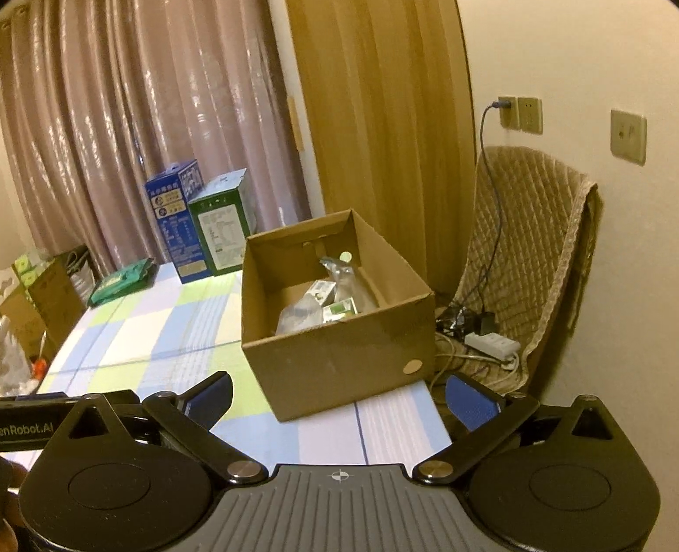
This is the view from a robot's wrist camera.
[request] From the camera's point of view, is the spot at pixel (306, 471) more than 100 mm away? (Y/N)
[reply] N
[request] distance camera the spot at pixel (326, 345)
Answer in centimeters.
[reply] 33.8 cm
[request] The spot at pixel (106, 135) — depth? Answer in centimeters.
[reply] 131.7 cm
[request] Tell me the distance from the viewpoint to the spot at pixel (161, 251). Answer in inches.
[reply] 65.4 in
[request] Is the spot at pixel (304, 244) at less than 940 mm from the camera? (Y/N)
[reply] Y
